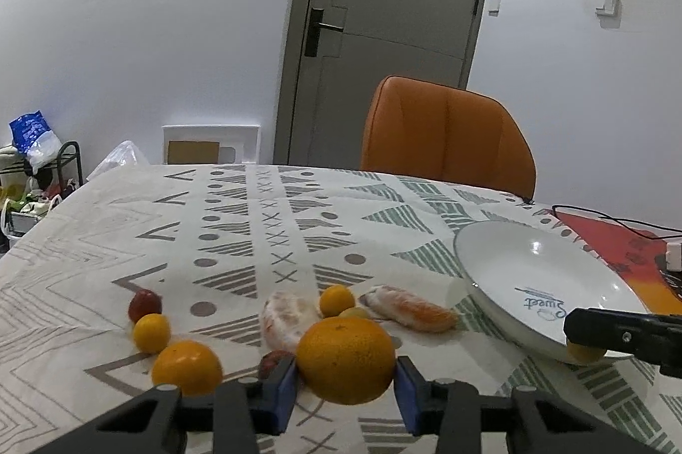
Q1. Suppose a robot drags the red fruit at pixel <147, 302> a little to the left. Relative to the image, is that toward the centre or away from the centre? Format: JSON
A1. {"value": "away from the centre"}

Q2. A helper must lay a rope straight from the camera to one object. Which requires the longest rope, the orange at pixel <344, 356> or the red fruit at pixel <147, 302>? Format: JSON
A2. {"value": "the red fruit"}

Q3. Rotate the picture so its right edge becomes the top. Is the red fruit at pixel <147, 302> now above or below the orange at pixel <344, 356>? Format: JSON
A3. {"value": "below"}

